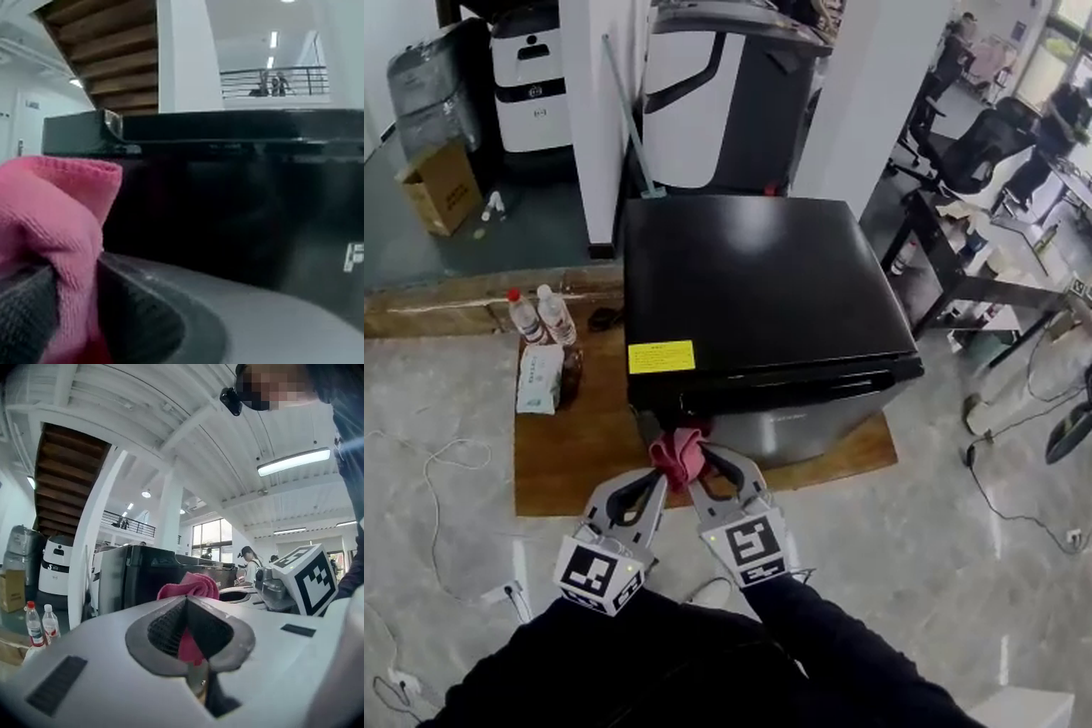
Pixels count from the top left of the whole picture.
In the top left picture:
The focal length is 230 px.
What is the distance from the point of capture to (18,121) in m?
2.834

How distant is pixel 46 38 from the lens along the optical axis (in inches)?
79.49

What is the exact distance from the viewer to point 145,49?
2.135 m

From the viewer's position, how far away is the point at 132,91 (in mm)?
2641

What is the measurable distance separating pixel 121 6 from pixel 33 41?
1.350 metres

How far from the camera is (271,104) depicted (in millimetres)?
6122

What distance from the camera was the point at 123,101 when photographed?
108.23 inches

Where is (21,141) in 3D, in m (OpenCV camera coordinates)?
(-2.476, -0.607, 2.948)

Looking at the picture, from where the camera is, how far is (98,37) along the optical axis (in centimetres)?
204.3

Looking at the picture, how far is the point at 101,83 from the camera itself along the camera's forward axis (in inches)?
100.53

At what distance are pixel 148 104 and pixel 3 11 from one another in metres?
1.967

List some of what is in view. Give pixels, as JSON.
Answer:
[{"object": "pink cloth", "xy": [76, 283]}]

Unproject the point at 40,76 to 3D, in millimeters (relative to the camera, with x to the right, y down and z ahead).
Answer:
(-2305, -1825, 3085)
